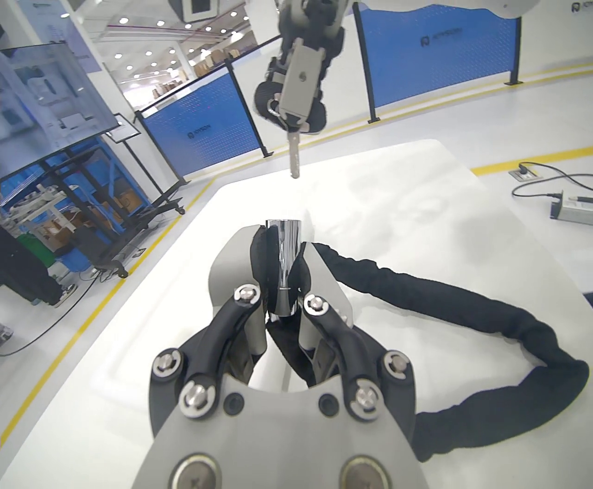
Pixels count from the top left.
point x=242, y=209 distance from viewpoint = 52.8 cm
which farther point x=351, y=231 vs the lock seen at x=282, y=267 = Point x=351, y=231
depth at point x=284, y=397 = 6.0 cm
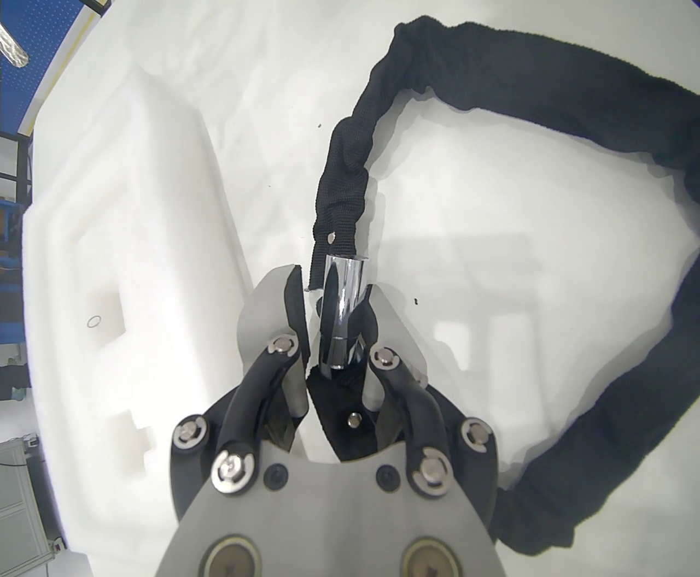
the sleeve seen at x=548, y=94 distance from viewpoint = 9.4 cm
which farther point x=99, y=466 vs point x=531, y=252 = Point x=99, y=466
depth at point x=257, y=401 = 7.3 cm
